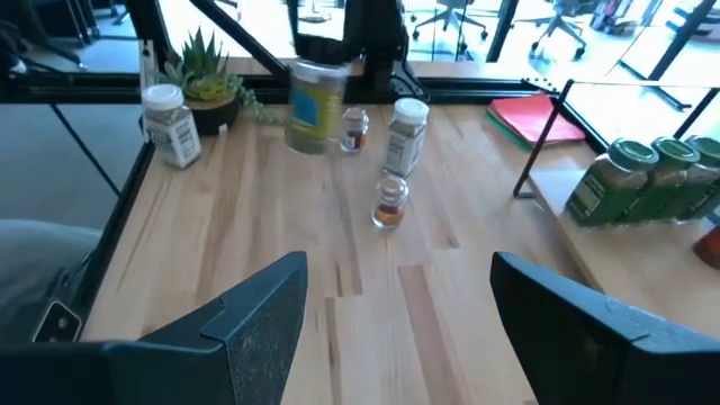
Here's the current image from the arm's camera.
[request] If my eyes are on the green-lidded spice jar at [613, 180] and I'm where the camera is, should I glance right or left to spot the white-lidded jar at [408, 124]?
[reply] left
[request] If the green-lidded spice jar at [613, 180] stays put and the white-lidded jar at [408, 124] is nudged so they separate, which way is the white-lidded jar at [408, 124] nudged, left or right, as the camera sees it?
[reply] left
